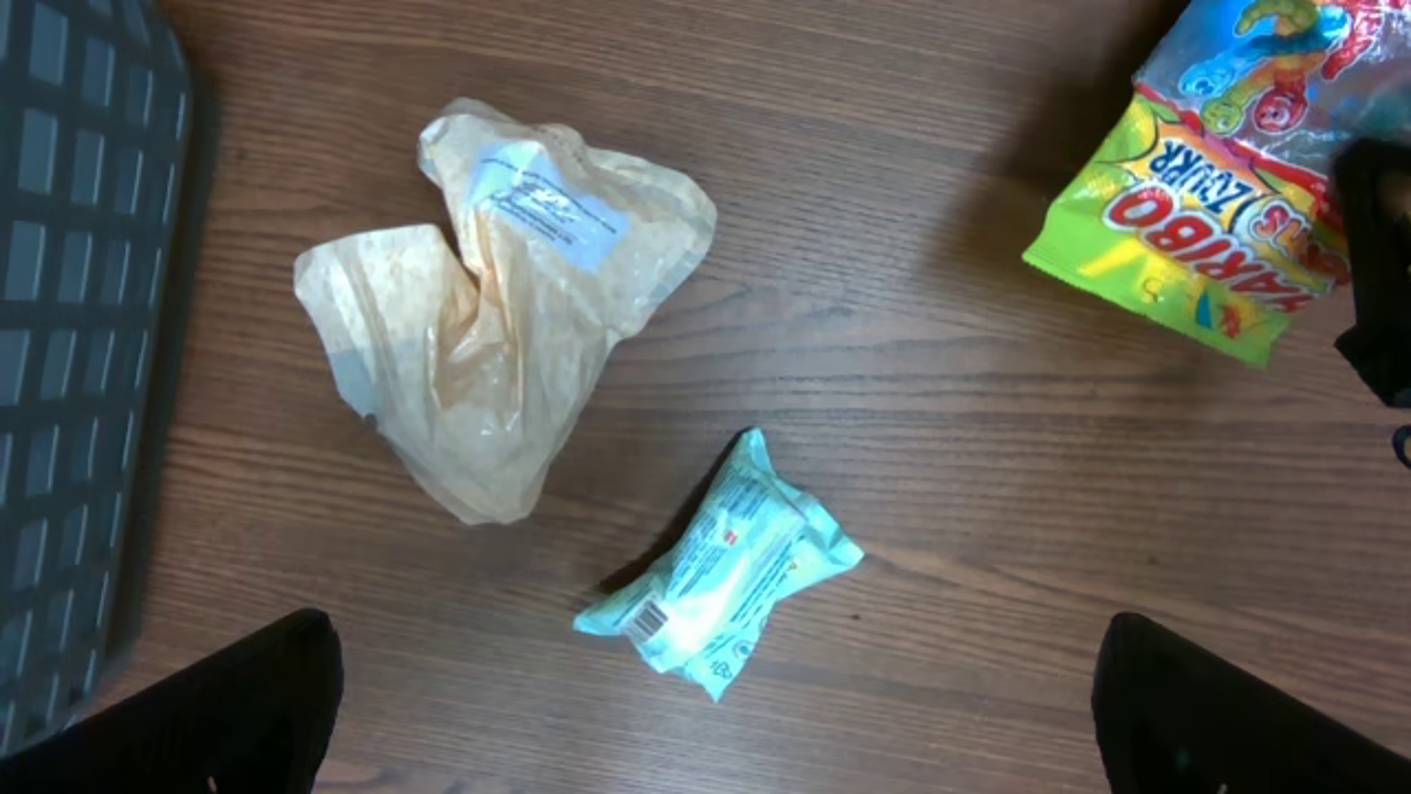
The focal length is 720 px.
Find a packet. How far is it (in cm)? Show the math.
Position in the image: (766, 543)
Edges: (649, 665), (804, 493)
Apparent span = sqrt((804 - 649)^2 + (665 - 493)^2) = 232 px
Real span ≈ 11.3 cm
Distance from the camera = focal length * real span / apparent span = 720 * 11.3 / 232 = 35.1 cm
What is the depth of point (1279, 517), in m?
0.398
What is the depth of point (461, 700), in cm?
37.7
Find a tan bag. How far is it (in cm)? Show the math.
Position in the image: (468, 342)
Edges: (381, 432), (581, 139)
Apparent span = sqrt((581 - 381)^2 + (432 - 139)^2) = 355 px
Real span ≈ 16.1 cm
Distance from the camera = focal length * real span / apparent span = 720 * 16.1 / 355 = 32.7 cm
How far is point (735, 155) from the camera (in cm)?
36.6
